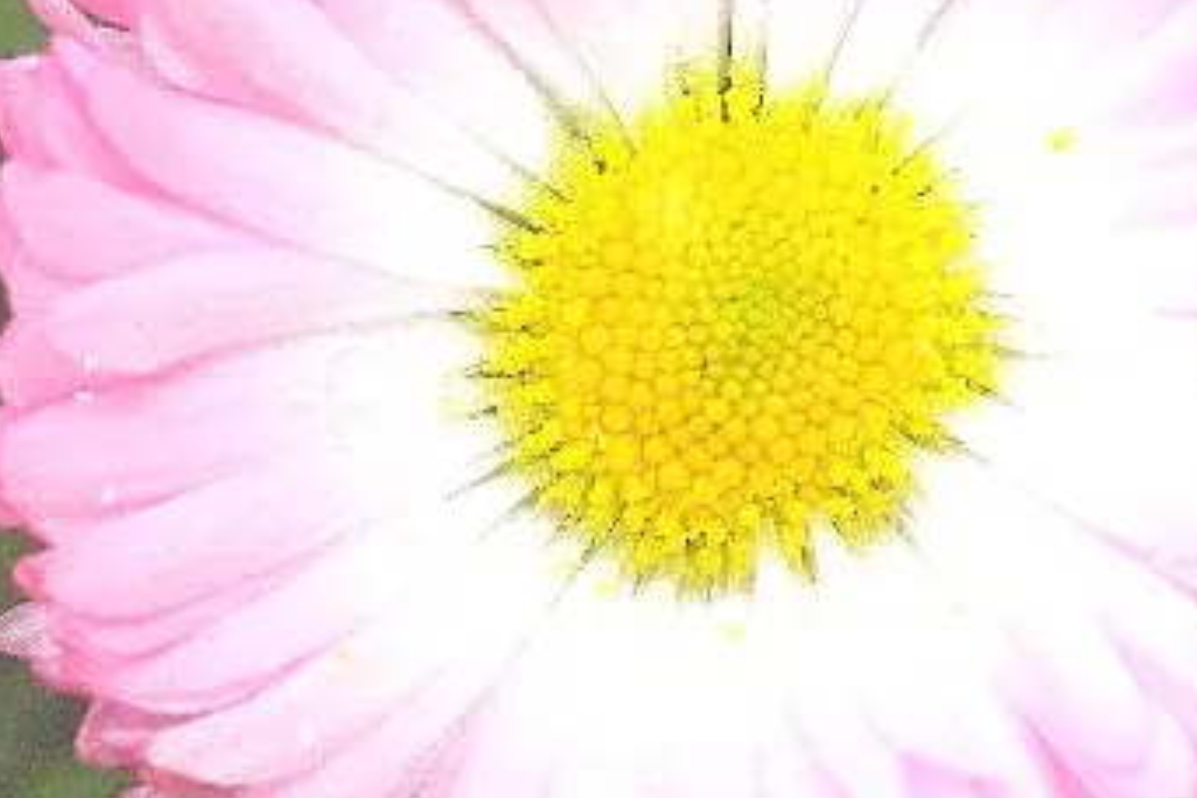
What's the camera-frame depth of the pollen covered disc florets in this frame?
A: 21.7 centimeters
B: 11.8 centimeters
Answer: B
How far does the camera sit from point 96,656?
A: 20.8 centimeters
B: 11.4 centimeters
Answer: B
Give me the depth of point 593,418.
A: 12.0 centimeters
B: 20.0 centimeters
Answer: A
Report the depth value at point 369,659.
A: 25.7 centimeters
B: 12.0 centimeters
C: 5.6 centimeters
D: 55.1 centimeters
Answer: B
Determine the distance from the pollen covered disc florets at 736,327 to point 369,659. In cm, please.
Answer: 1.5 centimeters
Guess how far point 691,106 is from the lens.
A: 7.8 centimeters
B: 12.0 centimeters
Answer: B
